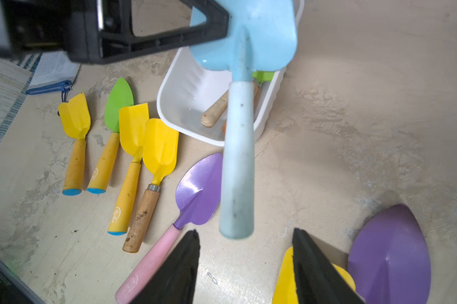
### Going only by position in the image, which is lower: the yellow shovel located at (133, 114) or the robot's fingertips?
the robot's fingertips

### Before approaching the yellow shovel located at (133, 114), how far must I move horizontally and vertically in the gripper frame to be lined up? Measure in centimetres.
left by 20.5 centimeters; down by 3.3 centimeters

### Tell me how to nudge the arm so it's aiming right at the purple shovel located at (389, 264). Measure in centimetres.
right by 15.5 centimeters; down by 11.8 centimeters

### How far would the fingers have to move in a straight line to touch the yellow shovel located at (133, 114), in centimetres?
roughly 33.2 centimeters

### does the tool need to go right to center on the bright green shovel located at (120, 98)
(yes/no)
no

